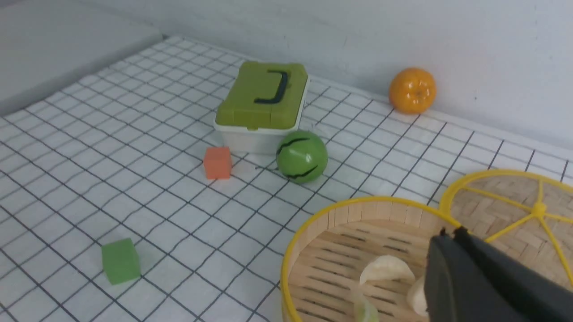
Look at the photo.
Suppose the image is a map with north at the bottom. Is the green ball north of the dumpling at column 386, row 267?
No
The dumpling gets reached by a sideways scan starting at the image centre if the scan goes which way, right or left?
Right
